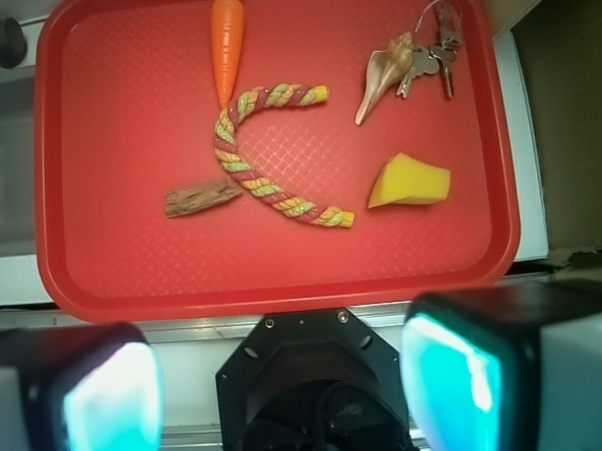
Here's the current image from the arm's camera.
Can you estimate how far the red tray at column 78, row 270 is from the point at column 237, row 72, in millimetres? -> 215 mm
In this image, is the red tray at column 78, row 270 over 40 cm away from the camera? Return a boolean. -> False
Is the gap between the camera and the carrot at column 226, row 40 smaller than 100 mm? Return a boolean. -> False
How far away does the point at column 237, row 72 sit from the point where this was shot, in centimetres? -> 28.3 cm
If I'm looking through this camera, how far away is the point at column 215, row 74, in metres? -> 0.276 m
